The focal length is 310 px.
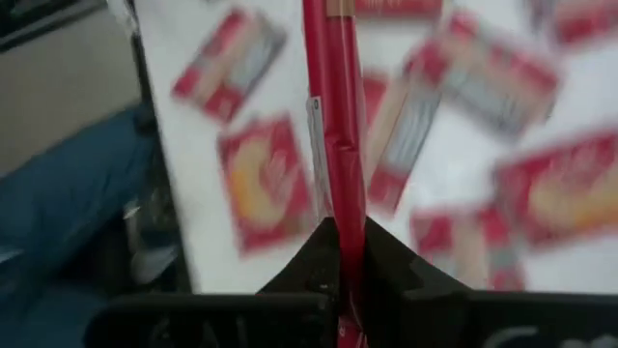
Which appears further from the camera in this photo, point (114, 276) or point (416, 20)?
point (114, 276)

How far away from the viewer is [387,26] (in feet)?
1.403

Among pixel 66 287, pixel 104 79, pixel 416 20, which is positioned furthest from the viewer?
pixel 104 79

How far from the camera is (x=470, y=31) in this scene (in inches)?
15.75

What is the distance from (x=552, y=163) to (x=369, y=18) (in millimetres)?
293

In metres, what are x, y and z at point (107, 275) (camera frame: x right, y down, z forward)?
(-0.447, 0.216, 0.684)

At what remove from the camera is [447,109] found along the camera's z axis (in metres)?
0.388

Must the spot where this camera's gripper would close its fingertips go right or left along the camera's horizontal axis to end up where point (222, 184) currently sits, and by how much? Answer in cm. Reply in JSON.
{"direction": "left", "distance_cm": 12.7}

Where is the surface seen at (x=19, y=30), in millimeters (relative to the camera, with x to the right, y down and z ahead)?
(-530, -267, 567)

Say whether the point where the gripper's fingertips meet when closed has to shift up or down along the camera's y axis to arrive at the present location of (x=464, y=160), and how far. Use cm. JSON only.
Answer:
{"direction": "up", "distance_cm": 3.8}

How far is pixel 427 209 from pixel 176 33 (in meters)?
0.454

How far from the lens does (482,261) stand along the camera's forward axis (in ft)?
1.101

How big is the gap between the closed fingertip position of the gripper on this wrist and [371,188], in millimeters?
271

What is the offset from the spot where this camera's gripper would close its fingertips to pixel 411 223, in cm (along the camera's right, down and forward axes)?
(10.9, 3.6, 25.7)

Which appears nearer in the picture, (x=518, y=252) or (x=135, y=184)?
(x=518, y=252)

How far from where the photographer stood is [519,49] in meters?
0.387

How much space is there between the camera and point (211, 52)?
45.9 centimetres

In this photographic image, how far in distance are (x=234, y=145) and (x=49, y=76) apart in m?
1.633

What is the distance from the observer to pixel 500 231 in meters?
0.340

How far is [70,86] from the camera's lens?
1456 millimetres

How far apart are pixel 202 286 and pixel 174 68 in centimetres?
32.3

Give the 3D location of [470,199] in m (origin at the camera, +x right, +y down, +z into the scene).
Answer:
(0.186, 0.026, 0.361)

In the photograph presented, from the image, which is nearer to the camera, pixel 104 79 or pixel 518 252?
pixel 518 252

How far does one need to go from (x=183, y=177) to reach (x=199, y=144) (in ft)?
0.164

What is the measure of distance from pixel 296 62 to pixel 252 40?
7.4 cm

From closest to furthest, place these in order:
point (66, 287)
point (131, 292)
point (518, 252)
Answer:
point (518, 252), point (66, 287), point (131, 292)

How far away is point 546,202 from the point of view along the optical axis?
33.6 centimetres
